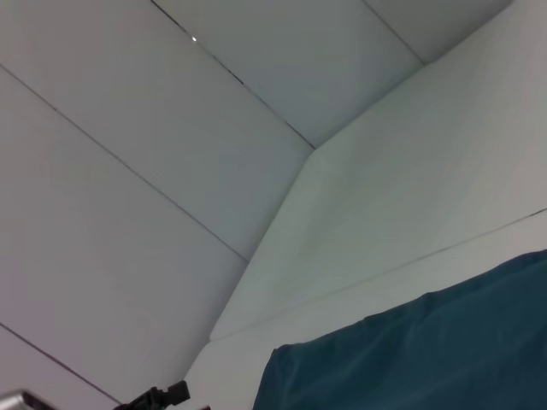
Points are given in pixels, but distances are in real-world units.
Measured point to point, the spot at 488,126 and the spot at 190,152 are 68.9 cm apart.
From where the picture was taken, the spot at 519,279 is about 42.5 cm away.
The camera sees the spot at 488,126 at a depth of 66.3 cm.
